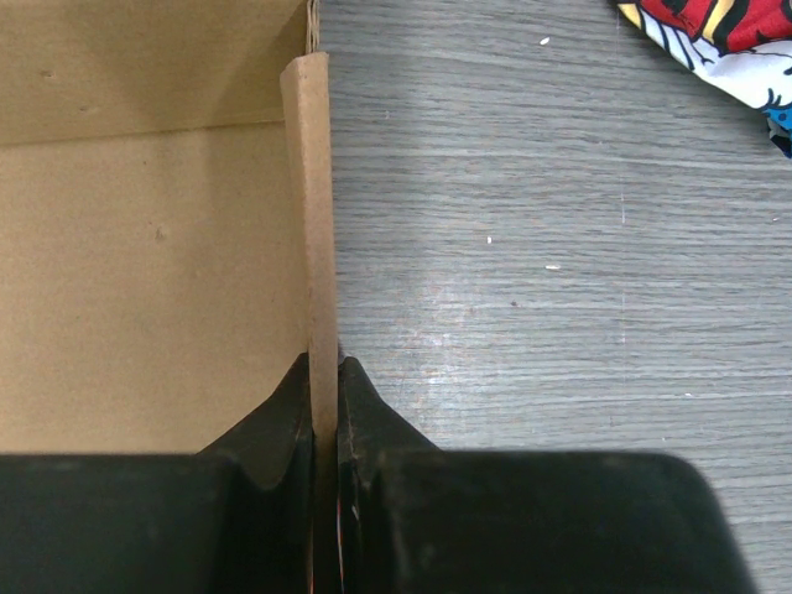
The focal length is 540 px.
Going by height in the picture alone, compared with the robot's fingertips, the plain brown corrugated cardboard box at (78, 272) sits higher.
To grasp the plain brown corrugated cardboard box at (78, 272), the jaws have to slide left.
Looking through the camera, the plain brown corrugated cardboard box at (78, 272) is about 140 mm away.
